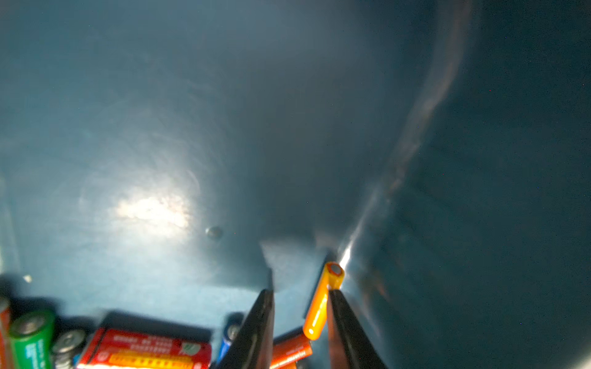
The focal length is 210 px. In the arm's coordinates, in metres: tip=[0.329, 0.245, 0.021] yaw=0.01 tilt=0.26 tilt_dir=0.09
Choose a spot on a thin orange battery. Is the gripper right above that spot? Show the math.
Thin orange battery: at (320, 303)
Where the gripper would land: (293, 285)
Offset right in the image ≈ 0.012 m
Offset up in the image ≈ -0.007 m
Image right, in the arm's axes = (cos(yaw), sin(yaw)) = (cos(0.01), sin(0.01)) = (1.000, 0.010)
Image up, in the arm's axes = (-sin(yaw), cos(yaw)) = (-0.010, 1.000)
Move = offset right * image right + offset up * image up = 0.012 * (1.000, 0.010) + (-0.007) * (-0.010, 1.000) = (0.012, -0.007) m
New position = tip + move = (0.329, 0.245) + (0.012, -0.007) = (0.341, 0.238) m
Distance to move = sqrt(0.012^2 + (-0.007)^2) = 0.014 m
Lined up (within 0.02 m)? 0.014 < 0.02, so yes
